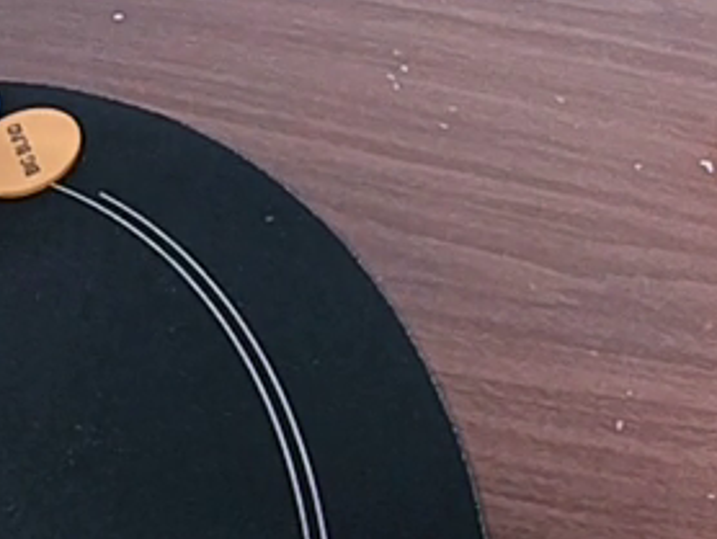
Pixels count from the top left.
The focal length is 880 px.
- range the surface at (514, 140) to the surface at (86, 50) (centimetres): 20.1
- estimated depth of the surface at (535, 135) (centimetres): 35.4
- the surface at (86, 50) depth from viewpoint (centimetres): 39.1
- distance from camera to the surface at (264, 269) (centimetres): 30.6
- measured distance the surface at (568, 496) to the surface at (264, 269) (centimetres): 12.9
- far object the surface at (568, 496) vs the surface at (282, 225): surface at (282, 225)
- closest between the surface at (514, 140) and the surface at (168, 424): surface at (168, 424)
